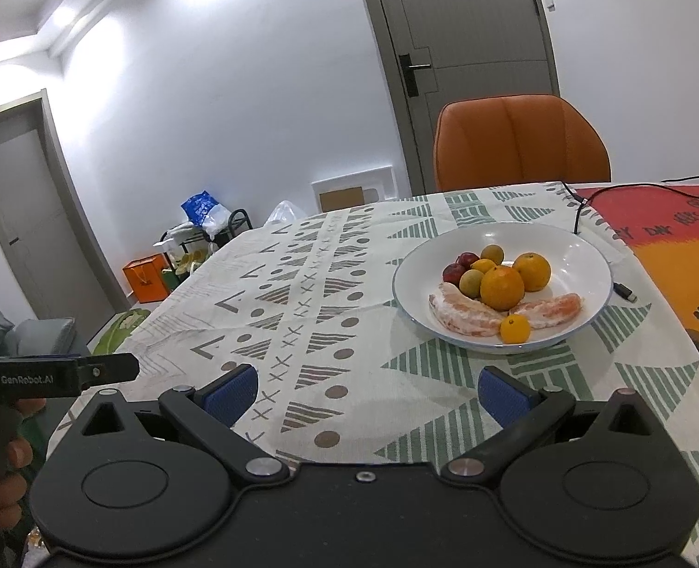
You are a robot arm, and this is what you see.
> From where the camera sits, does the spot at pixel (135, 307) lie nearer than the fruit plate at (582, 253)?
no
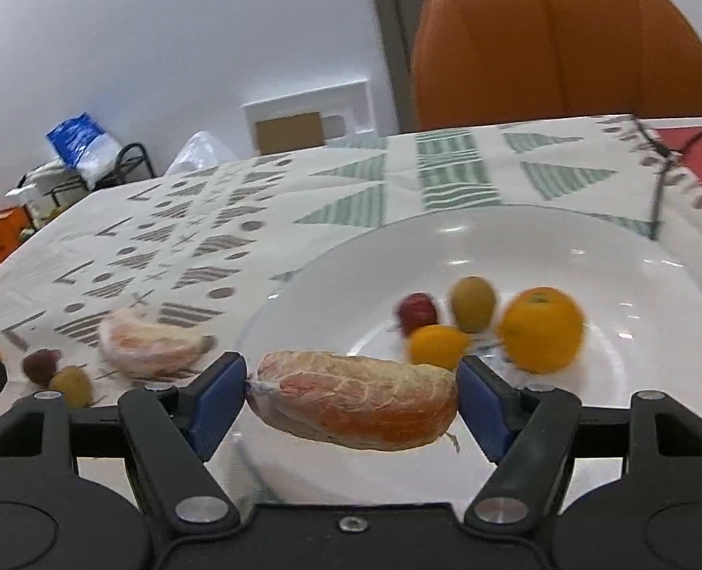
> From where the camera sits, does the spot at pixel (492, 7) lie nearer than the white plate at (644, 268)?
no
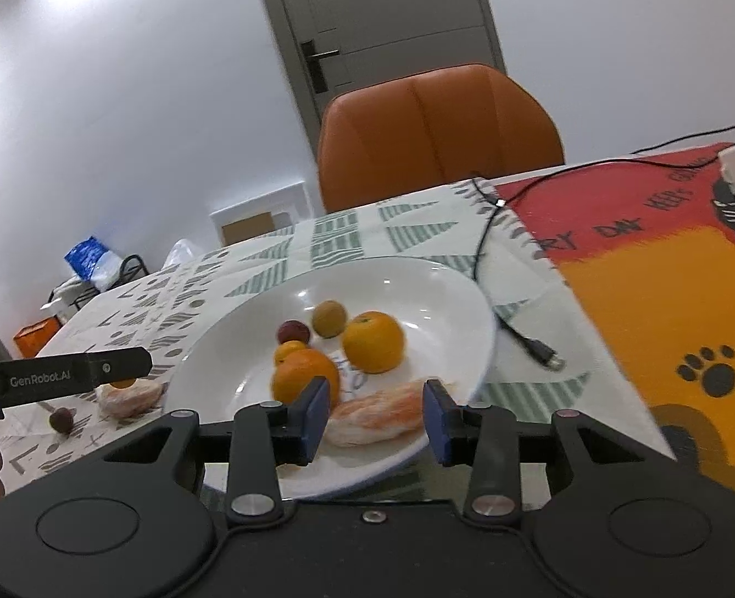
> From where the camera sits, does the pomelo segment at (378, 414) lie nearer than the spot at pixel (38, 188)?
yes
